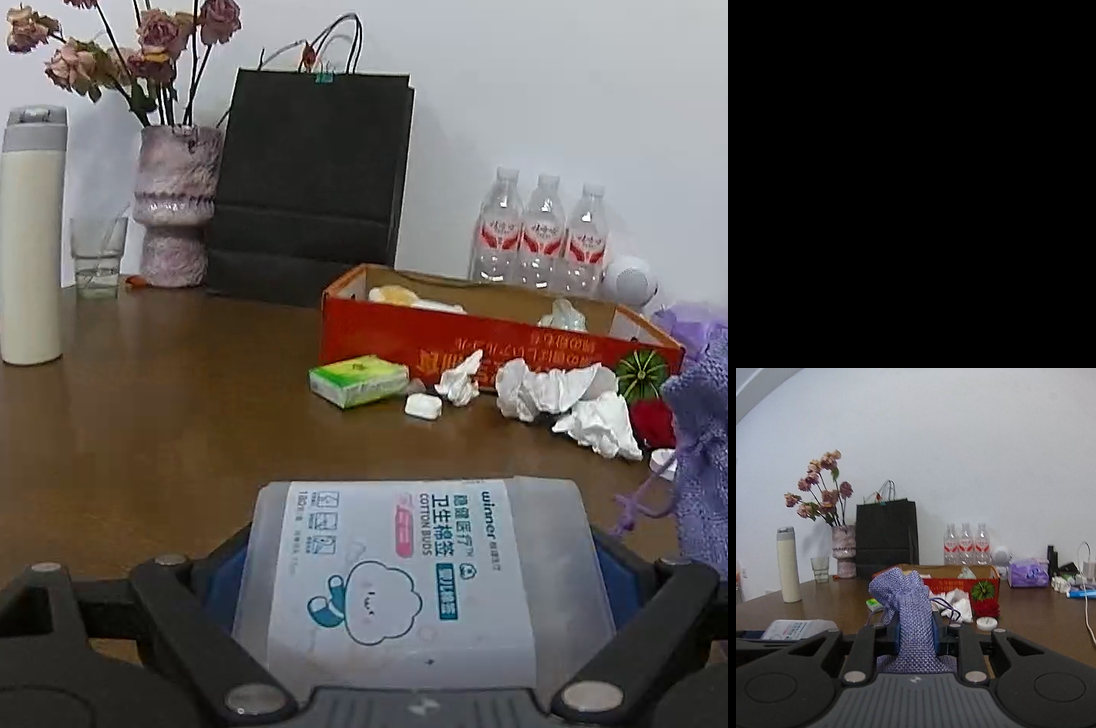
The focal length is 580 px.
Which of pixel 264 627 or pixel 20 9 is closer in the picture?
pixel 264 627

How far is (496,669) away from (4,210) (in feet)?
1.642

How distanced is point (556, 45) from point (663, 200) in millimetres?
291

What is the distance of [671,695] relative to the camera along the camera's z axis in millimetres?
51

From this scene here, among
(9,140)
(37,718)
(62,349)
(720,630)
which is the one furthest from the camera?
(62,349)

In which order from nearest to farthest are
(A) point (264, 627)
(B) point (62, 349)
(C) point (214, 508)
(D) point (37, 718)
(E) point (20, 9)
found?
(D) point (37, 718)
(A) point (264, 627)
(C) point (214, 508)
(B) point (62, 349)
(E) point (20, 9)

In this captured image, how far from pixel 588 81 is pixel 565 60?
4.8cm

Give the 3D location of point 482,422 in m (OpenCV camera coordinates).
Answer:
(0.091, 0.045, 0.439)

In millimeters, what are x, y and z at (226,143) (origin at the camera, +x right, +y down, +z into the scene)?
(-198, -307, 749)

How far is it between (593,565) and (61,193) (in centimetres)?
50.5

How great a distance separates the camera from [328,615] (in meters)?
0.106

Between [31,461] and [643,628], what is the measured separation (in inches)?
13.55

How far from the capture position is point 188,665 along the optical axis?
6.5 centimetres

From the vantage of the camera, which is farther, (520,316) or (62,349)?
(520,316)

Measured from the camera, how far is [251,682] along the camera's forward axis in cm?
6.2

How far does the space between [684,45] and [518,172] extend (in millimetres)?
362

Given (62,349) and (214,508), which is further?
(62,349)

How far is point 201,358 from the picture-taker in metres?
0.521

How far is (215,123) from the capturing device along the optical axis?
848 mm

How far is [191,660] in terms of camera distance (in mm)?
66

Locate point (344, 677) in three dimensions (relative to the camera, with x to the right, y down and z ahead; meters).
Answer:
(-0.005, 0.057, 0.095)

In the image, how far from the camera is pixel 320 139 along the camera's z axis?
0.727 metres

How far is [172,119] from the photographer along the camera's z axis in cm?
75.3
